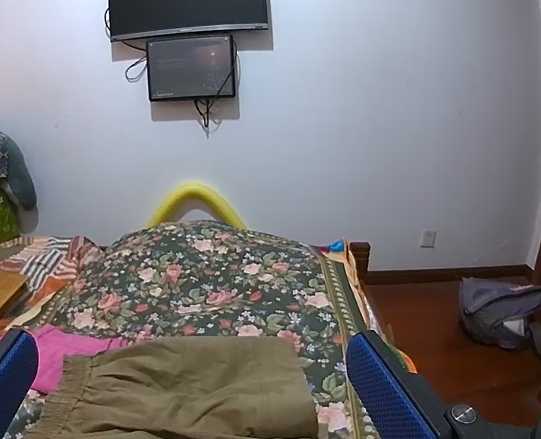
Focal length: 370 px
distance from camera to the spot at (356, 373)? 115 mm.
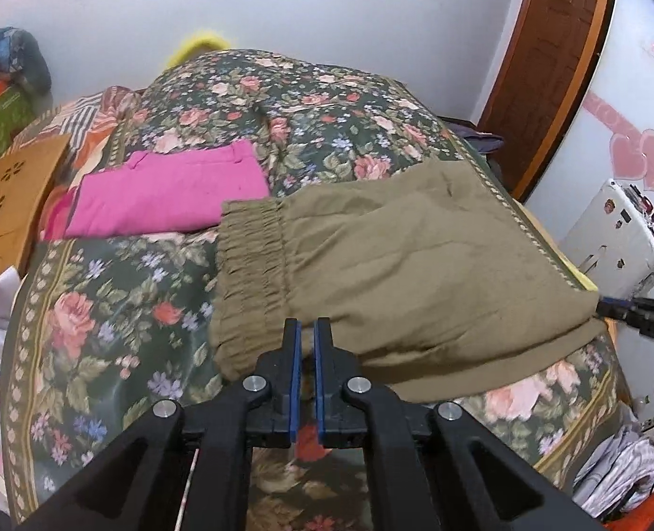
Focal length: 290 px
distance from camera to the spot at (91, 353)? 158 mm.
